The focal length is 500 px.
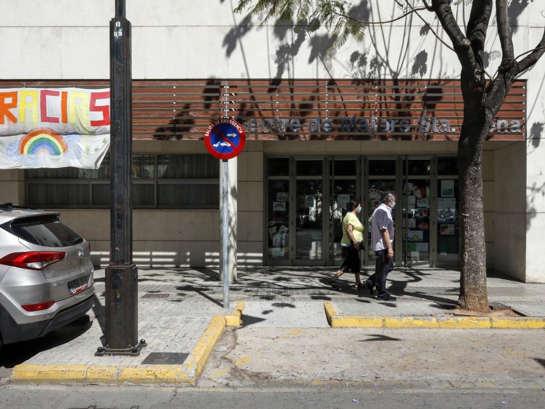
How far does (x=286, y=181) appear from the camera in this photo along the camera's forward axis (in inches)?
495

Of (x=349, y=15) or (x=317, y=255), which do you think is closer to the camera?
(x=349, y=15)

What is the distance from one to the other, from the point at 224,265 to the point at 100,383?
3045mm

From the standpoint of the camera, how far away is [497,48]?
413 inches

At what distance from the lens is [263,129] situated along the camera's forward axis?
10335 mm

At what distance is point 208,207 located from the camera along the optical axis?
1224 cm

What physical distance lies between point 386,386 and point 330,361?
2.84 feet

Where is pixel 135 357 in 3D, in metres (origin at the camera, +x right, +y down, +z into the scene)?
(-1.49, 1.66, 5.44)

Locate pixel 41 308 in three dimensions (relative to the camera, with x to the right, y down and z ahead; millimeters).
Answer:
(-2421, 1084, 5245)

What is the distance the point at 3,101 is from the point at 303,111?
618cm

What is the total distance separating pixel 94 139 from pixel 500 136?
8245 mm

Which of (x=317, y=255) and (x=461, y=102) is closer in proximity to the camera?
(x=461, y=102)

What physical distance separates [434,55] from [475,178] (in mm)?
3960

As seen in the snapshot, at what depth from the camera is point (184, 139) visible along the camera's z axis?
10373mm

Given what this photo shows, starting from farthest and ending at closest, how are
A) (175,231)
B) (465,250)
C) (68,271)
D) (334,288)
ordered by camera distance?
(175,231) → (334,288) → (465,250) → (68,271)

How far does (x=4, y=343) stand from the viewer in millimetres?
5204

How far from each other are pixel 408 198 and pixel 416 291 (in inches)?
142

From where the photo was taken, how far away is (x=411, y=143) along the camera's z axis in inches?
477

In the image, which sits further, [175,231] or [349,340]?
[175,231]

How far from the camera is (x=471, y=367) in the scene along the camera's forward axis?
5.54 meters

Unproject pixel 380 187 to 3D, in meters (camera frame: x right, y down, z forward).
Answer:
(2.68, -0.42, 12.51)

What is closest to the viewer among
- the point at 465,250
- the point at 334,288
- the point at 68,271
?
the point at 68,271

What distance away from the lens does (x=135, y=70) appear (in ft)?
35.0
